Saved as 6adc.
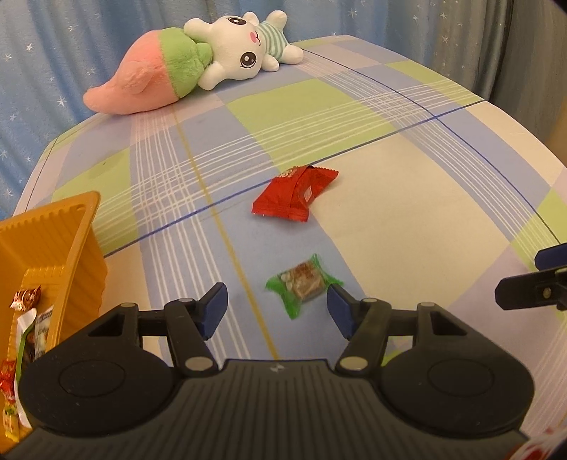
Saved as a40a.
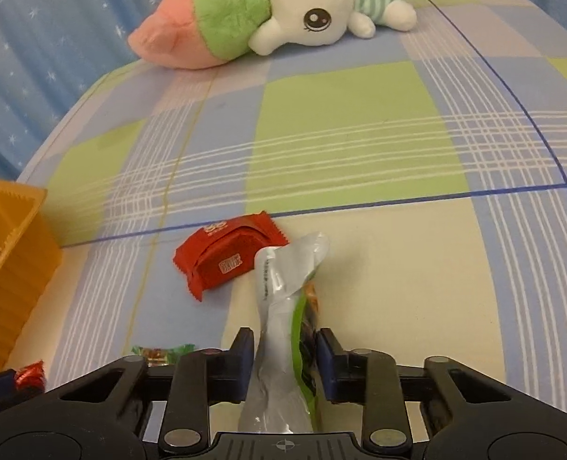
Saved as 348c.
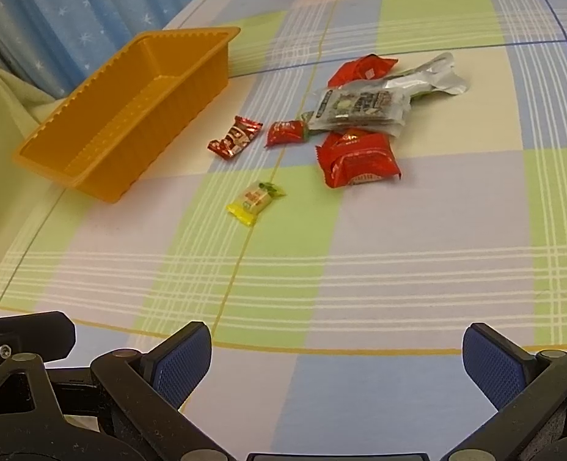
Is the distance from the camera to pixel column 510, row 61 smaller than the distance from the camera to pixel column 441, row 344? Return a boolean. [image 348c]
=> false
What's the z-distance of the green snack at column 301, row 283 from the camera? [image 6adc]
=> ~16.6cm
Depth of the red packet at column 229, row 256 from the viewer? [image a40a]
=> ~20.2cm
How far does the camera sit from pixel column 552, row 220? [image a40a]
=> ~16.5cm
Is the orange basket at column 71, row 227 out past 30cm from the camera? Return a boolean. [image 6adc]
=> false
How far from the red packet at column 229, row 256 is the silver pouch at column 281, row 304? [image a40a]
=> ~7.4cm
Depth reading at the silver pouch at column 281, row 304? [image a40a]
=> ~13.6cm
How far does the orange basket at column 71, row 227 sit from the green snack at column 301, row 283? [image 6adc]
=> ~20.0cm
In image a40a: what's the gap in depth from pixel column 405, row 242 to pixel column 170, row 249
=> ~5.2cm
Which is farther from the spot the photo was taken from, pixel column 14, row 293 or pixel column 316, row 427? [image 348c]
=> pixel column 14, row 293
